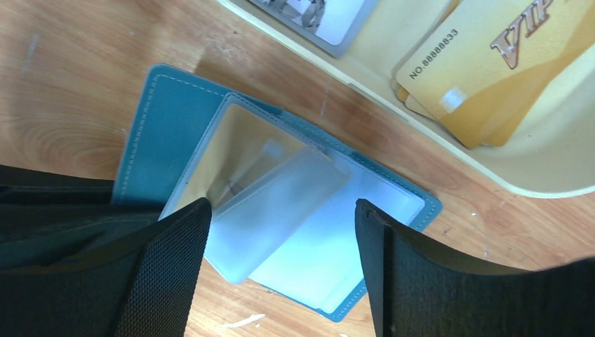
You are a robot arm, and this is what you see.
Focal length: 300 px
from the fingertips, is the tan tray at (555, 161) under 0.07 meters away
Nope.
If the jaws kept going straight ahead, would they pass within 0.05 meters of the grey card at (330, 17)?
Nope.
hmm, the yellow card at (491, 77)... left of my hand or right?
Right.
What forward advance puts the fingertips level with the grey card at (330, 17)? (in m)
0.046 meters.
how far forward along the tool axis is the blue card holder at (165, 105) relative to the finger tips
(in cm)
1.5 centimeters.
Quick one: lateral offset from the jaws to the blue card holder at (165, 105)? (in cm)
Left by 4.6 centimeters.
